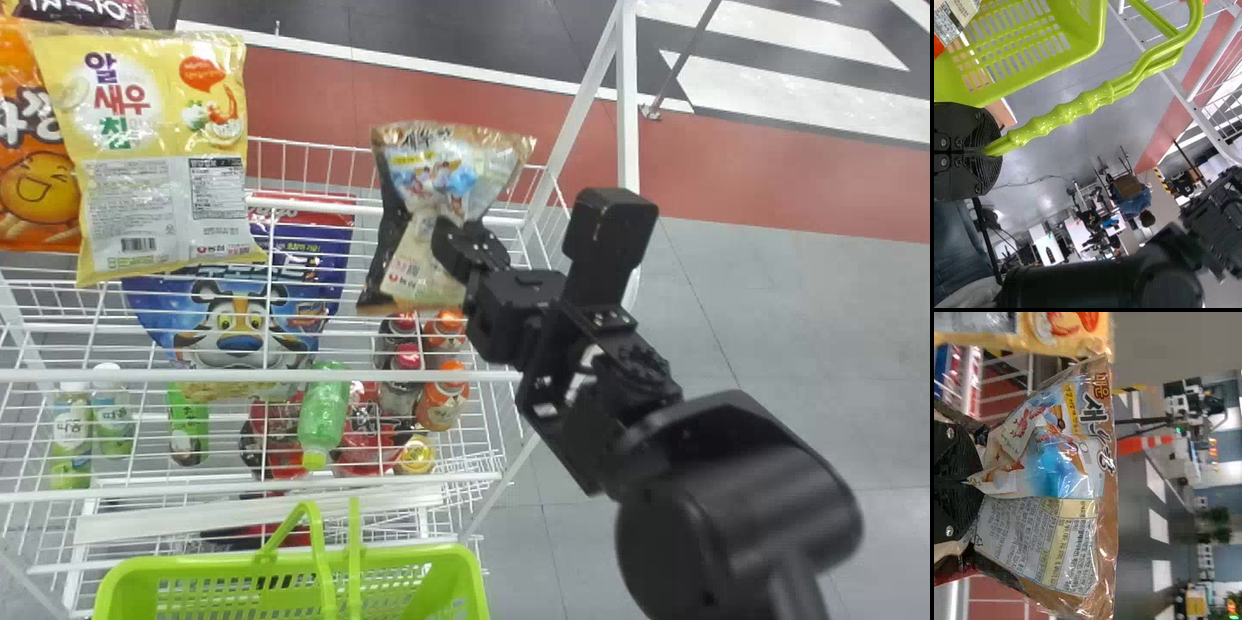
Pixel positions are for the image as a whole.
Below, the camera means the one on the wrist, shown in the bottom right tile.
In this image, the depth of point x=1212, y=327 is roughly 74.4 in.
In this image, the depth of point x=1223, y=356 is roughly 80.9 in.
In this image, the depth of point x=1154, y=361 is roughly 84.7 in.
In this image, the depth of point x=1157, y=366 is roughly 86.0 in.
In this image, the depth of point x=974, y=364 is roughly 18.4 in.
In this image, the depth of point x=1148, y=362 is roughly 85.2 in.
